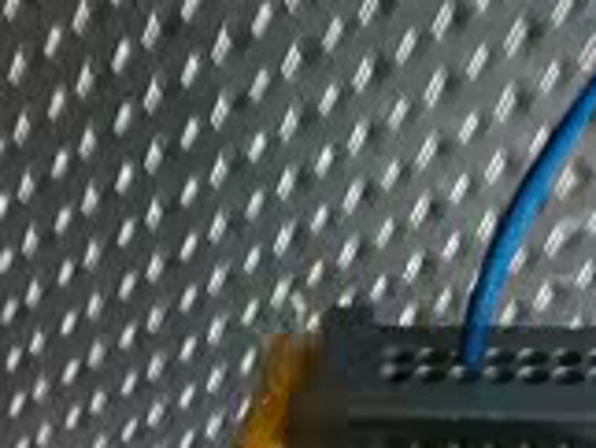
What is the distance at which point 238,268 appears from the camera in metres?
0.35

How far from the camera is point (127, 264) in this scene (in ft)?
1.19

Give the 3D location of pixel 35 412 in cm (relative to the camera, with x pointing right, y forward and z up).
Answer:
(-8.9, 40.7, -6.5)

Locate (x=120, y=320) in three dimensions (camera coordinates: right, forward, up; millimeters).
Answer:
(-56, 376, -31)

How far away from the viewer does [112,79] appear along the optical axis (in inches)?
13.14

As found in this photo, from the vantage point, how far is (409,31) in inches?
11.72

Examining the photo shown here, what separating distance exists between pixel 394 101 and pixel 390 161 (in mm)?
18

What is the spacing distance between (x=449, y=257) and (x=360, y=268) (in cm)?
2.8

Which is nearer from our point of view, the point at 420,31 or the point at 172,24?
the point at 420,31

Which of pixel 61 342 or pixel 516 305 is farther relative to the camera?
pixel 61 342

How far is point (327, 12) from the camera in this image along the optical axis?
30.3cm

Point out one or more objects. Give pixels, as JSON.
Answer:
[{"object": "grey connector", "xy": [494, 383]}]

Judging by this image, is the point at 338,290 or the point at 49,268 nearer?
the point at 338,290

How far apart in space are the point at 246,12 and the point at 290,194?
56 millimetres

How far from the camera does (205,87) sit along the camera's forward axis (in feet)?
1.06

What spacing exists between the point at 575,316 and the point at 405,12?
0.10m

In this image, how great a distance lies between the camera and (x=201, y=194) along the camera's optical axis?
34.4cm

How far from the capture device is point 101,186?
13.95 inches
